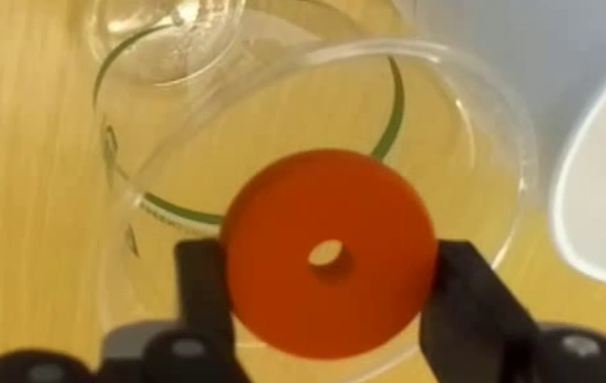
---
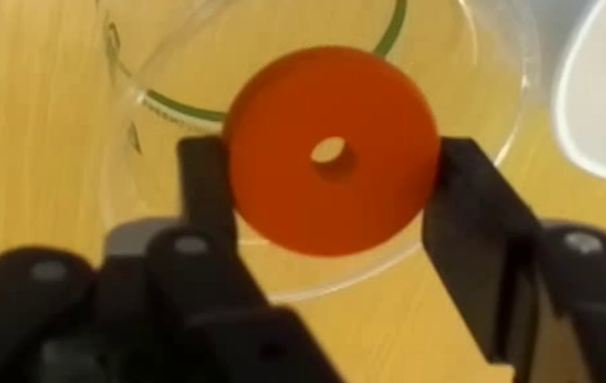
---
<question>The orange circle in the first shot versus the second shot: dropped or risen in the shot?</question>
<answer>dropped</answer>
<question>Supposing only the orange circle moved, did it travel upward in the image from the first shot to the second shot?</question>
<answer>yes</answer>
